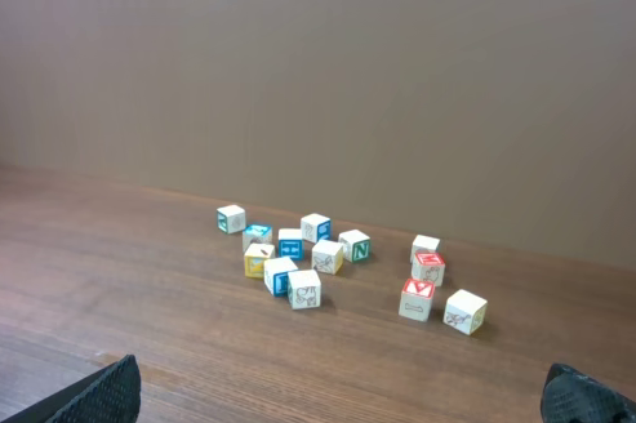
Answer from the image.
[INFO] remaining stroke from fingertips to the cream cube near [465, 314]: 272 mm
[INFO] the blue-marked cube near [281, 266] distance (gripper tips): 376 mm
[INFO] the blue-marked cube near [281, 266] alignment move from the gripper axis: 69 mm left and 157 mm down
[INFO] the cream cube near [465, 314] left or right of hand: right
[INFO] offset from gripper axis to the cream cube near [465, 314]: 120 mm right and 176 mm down
